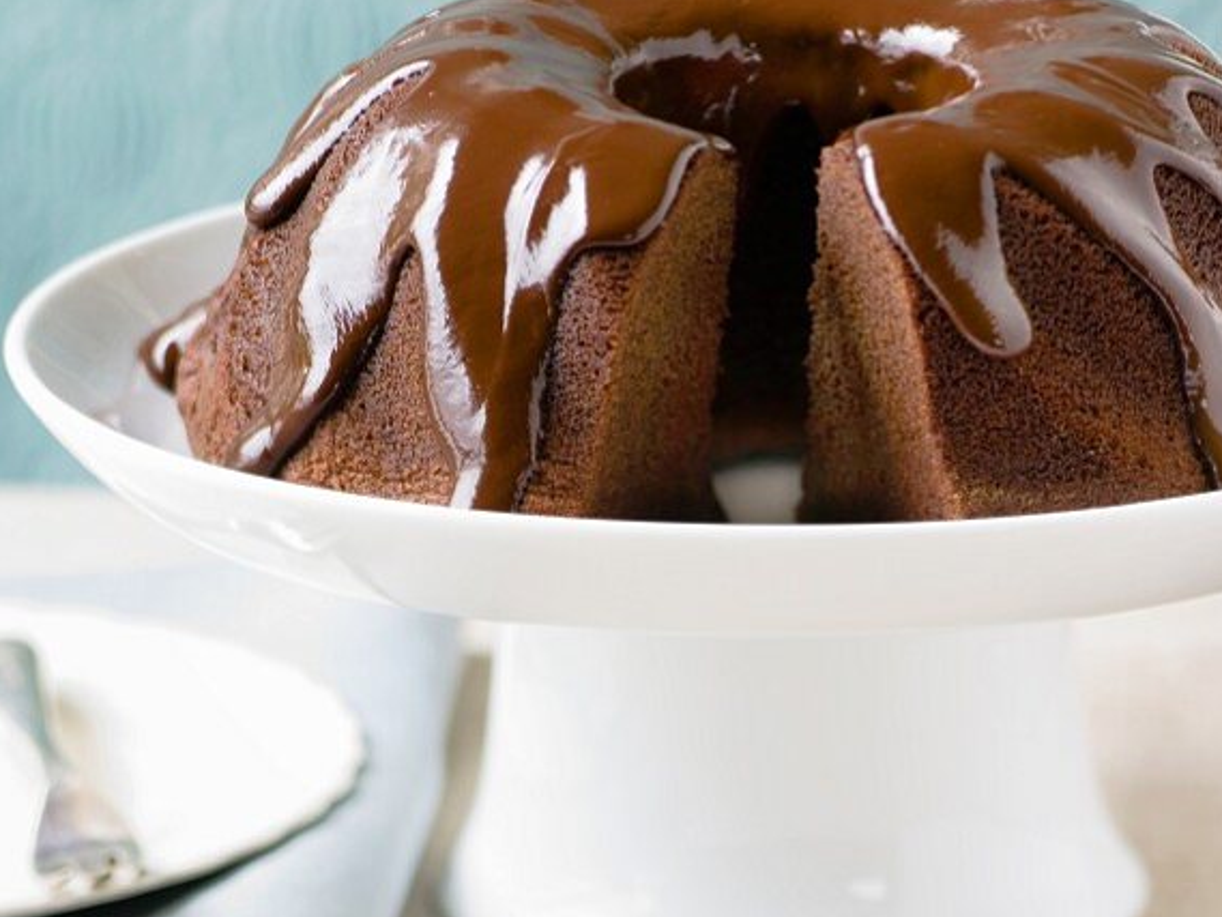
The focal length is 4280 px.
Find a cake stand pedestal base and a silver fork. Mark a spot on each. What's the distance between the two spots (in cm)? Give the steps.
Cake stand pedestal base: at (789, 814), depth ≈ 83.9 cm
Silver fork: at (69, 793), depth ≈ 84.3 cm
Gap across the image ≈ 14.2 cm
Depth gap = 84.3 - 83.9 = 0.4 cm
Straight-line distance = sqrt(gap across the image^2 + depth gap^2) = sqrt(14.2^2 + 0.4^2) = 14.2 cm
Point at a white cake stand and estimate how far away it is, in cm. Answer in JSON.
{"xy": [784, 660], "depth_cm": 83.8}
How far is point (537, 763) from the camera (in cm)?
85.4
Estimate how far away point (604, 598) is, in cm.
74.5
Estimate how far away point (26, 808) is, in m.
0.844
